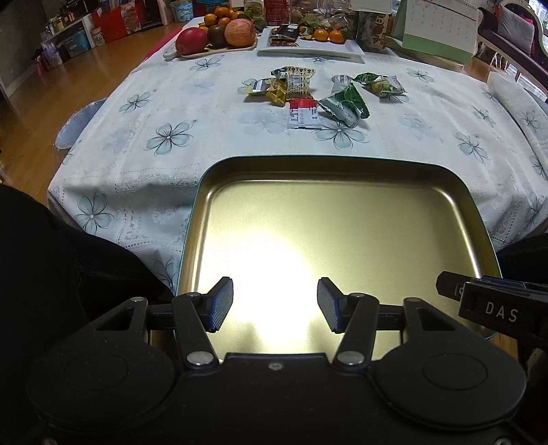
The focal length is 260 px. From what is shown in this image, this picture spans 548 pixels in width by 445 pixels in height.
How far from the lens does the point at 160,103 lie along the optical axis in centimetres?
40.2

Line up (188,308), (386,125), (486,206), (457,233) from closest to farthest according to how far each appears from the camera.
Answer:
(188,308) < (457,233) < (486,206) < (386,125)

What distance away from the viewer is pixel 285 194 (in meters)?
0.277

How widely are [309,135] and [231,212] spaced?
0.159 m

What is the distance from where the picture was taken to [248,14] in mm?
581

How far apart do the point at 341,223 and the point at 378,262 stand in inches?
2.19

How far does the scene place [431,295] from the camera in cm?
21.3

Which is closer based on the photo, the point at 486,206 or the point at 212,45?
the point at 486,206

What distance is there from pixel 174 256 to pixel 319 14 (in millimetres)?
826

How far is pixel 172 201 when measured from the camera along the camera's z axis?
12.77 inches

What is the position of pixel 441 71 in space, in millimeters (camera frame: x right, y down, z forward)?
(451, -416, 497)

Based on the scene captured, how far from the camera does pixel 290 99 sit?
1.237 feet

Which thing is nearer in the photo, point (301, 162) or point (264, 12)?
point (301, 162)

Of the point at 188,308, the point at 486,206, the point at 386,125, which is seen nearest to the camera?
the point at 188,308

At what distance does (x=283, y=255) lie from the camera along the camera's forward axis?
242 millimetres

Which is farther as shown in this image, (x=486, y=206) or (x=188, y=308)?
(x=486, y=206)

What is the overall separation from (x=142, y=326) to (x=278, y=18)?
0.821 metres

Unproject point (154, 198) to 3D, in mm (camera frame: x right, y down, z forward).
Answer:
(-167, -34, 320)

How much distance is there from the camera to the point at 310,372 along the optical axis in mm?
55

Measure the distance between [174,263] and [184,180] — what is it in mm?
103

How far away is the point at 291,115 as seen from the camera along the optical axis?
1.153 ft

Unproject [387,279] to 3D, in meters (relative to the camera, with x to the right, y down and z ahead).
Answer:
(0.107, 0.054, 0.226)

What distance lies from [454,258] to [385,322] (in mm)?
205
